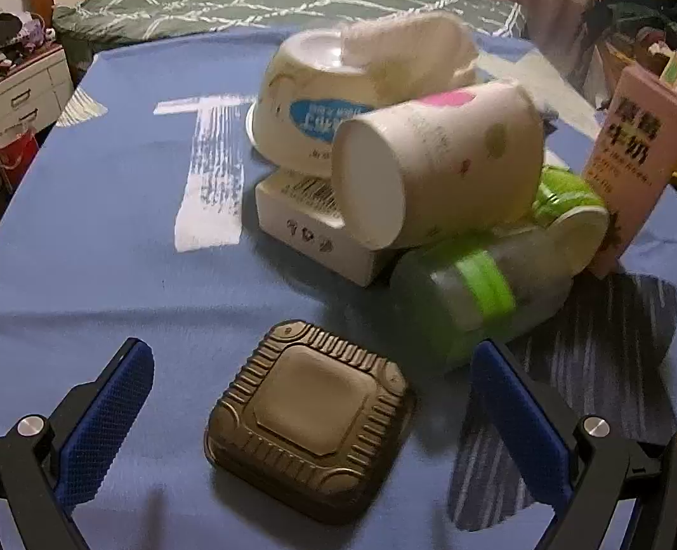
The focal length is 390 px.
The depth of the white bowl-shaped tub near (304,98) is 17.9 centimeters.
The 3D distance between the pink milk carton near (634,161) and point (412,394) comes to 16.8 centimeters.
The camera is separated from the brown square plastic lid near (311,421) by 12.8 centimeters.
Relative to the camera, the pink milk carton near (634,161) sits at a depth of 15.9 centimeters.
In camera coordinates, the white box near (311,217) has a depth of 18.9 centimeters.
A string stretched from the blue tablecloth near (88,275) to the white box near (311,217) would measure 13.4 centimeters.
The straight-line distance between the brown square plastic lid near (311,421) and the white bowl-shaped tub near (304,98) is 14.7 centimeters.
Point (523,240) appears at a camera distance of 16.1 centimeters.
